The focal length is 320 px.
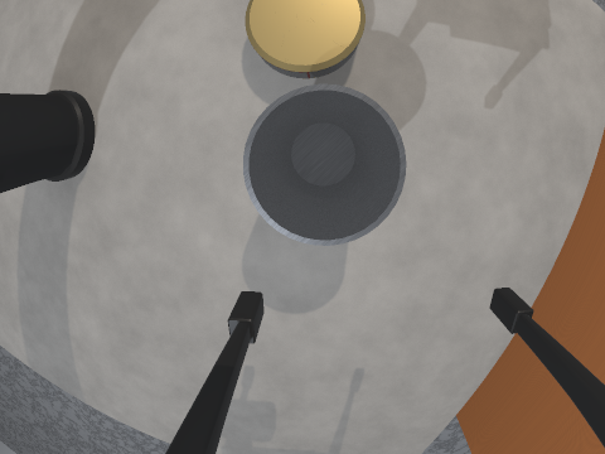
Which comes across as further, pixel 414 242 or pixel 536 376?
pixel 536 376

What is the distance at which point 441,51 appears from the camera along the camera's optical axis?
216mm

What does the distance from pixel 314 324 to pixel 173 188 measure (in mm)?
179

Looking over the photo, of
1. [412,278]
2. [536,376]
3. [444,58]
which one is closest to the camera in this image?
[444,58]

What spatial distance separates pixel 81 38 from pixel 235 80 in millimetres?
179

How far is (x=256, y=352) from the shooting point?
0.305m

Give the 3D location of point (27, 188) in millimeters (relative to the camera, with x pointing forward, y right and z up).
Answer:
(271, -318, 44)

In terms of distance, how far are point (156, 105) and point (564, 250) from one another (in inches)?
27.34

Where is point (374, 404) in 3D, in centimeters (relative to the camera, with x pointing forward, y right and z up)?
(32.1, 8.1, -20.3)

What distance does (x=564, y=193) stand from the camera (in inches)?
9.45

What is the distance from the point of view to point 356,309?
285 millimetres

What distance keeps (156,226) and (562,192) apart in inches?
15.45

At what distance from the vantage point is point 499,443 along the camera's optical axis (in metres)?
0.441

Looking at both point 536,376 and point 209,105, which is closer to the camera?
point 209,105

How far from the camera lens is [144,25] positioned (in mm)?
221

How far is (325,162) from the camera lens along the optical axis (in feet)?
0.803

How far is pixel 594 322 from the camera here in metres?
0.352
